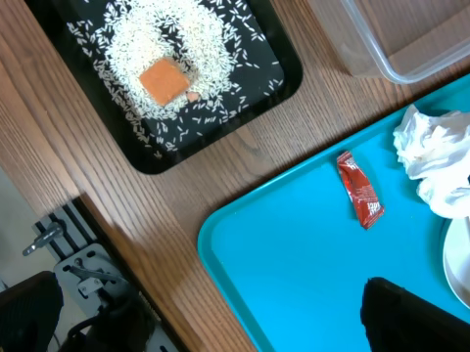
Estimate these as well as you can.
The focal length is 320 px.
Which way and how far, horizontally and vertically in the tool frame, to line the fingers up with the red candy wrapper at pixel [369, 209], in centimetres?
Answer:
right by 16.5 cm; down by 10.5 cm
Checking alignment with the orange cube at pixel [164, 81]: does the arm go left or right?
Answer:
left
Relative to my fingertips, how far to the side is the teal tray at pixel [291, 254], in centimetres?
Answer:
right by 9.1 cm
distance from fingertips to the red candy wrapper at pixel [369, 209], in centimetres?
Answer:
roughly 28.9 cm
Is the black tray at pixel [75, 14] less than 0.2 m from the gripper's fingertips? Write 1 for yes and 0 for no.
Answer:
0
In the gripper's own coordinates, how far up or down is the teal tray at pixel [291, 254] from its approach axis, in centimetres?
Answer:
down by 17.0 cm
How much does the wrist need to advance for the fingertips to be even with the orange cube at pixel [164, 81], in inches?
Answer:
roughly 9.6 in
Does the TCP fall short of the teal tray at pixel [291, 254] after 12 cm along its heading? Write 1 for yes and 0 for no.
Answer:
1
